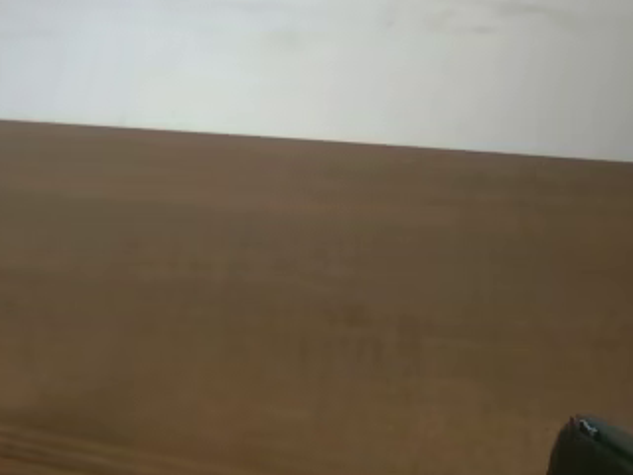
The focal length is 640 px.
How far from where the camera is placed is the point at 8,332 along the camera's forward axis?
14.45 inches

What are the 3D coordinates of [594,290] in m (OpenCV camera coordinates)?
(0.181, 0.034, 0.439)

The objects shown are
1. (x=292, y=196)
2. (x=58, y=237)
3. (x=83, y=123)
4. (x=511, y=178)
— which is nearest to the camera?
(x=58, y=237)

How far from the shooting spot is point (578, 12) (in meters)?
0.557

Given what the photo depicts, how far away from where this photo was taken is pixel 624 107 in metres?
0.596

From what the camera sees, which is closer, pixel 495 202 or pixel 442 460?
pixel 442 460

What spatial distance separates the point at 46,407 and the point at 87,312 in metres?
0.079

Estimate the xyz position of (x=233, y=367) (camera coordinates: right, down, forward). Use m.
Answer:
(-0.047, 0.072, 0.356)

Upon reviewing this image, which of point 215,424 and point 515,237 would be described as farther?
point 515,237

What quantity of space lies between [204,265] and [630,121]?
41.4cm

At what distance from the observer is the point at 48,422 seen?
312 millimetres

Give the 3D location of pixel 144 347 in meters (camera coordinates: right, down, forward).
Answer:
(-0.099, 0.063, 0.363)

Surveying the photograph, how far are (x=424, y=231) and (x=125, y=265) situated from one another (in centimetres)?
22.2

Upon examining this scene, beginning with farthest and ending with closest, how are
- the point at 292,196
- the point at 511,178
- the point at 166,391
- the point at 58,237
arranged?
the point at 511,178, the point at 292,196, the point at 58,237, the point at 166,391

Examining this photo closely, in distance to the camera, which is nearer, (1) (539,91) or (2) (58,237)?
(2) (58,237)

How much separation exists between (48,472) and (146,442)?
4.6 centimetres

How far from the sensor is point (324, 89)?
60.8 cm

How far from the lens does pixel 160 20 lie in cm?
58.3

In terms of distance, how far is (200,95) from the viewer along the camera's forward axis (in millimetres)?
617

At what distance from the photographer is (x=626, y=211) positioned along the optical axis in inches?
21.13

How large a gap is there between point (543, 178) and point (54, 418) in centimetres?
45.0

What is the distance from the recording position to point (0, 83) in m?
0.623

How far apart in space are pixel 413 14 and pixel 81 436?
1.450 ft
